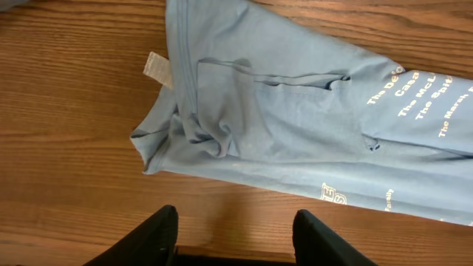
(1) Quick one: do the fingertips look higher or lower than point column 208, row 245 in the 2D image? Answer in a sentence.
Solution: In the 2D image, the fingertips appear higher than point column 208, row 245.
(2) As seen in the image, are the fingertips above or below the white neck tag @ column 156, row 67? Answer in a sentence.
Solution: In the image, the fingertips are below the white neck tag @ column 156, row 67.
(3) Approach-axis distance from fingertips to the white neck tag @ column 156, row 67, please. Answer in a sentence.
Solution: To be level with the white neck tag @ column 156, row 67, the gripper must still advance 19.3cm.
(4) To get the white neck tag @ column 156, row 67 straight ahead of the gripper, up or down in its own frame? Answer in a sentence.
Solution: To aim directly at the white neck tag @ column 156, row 67, the end effector must shift, in its own frame, up.
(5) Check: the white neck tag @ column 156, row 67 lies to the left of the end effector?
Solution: Yes
